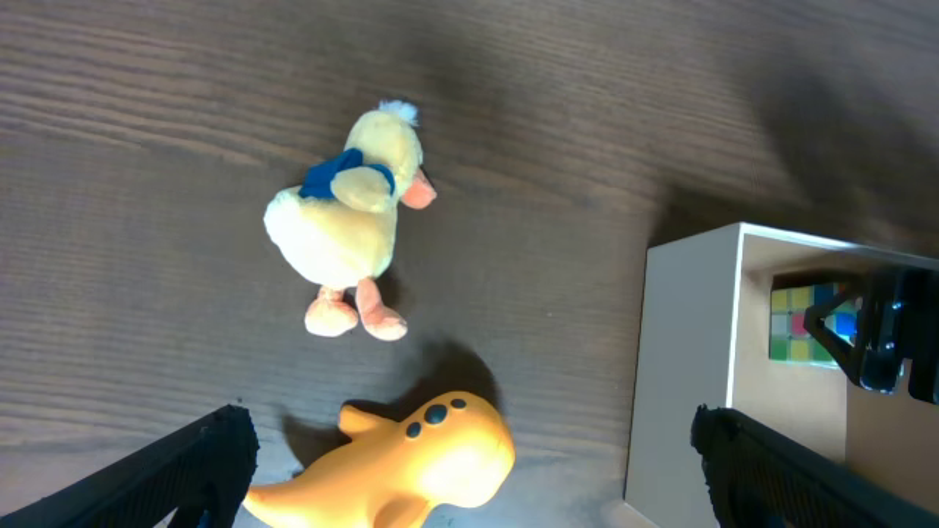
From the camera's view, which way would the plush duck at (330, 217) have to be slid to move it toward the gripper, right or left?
right

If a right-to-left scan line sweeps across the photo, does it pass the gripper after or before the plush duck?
before

